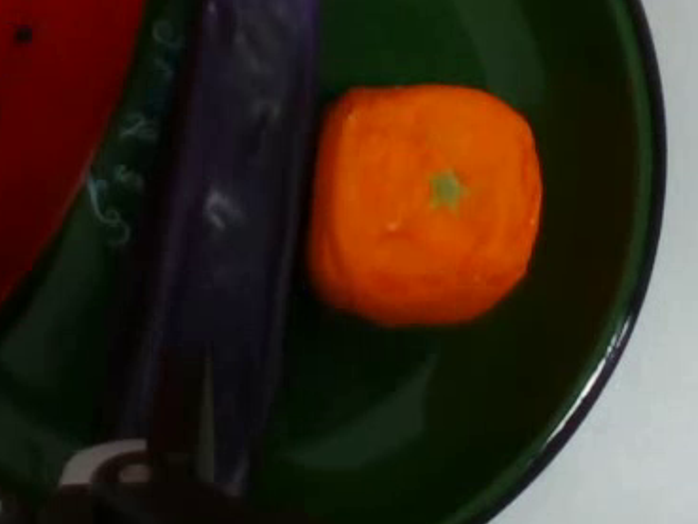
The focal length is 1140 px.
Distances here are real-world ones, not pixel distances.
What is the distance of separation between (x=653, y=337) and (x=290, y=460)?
98 millimetres

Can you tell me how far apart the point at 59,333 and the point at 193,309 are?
58 millimetres

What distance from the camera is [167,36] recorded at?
290 mm

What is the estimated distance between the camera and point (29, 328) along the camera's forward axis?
0.29 m

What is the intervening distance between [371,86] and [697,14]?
0.284 feet

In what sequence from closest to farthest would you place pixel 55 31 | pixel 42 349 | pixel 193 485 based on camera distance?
pixel 193 485 → pixel 55 31 → pixel 42 349

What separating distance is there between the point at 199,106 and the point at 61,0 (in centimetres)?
3.7

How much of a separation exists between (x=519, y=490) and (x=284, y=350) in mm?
66

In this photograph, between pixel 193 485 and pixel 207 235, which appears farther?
pixel 207 235

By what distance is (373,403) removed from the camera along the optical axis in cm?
28.9

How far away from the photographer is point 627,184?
0.910 ft

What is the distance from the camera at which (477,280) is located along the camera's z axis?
25.2 centimetres

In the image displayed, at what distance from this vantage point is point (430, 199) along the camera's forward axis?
0.25 meters

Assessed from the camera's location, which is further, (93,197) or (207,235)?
(93,197)

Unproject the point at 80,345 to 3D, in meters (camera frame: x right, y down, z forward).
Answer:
(-0.068, 0.021, 0.286)

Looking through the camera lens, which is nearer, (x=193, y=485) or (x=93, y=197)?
(x=193, y=485)

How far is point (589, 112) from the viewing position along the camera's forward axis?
0.936ft

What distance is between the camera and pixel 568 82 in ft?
0.94

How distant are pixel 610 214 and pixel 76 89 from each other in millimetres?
129

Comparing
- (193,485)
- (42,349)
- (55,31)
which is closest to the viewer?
(193,485)

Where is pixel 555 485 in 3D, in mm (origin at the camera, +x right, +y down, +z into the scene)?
(52, 57, 296)

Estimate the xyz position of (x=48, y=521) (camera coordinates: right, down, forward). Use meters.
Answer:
(-0.035, 0.031, 0.134)

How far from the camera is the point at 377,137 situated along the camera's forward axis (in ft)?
0.82
